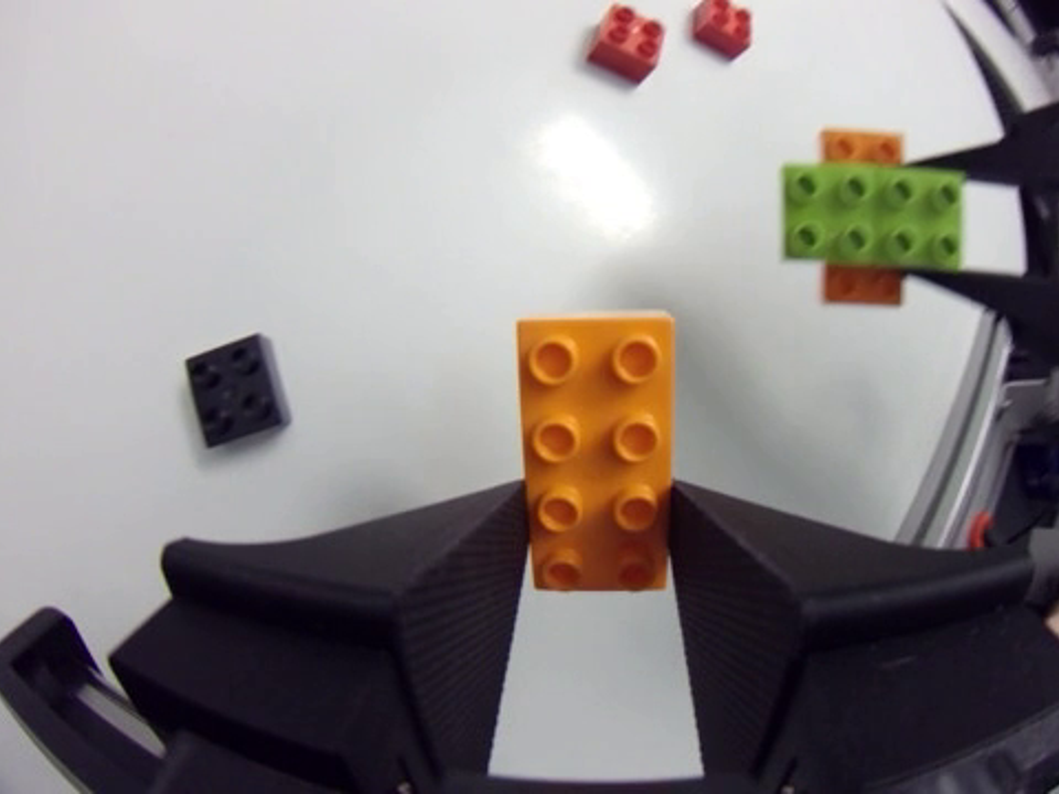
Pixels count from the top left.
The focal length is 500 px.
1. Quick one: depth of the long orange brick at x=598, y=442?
About 10.2 cm from the camera.
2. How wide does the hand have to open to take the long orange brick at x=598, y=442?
Something like 3.1 cm.
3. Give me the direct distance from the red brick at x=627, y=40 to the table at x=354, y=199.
Approximately 14.8 cm.
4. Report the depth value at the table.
Roughly 17.3 cm.
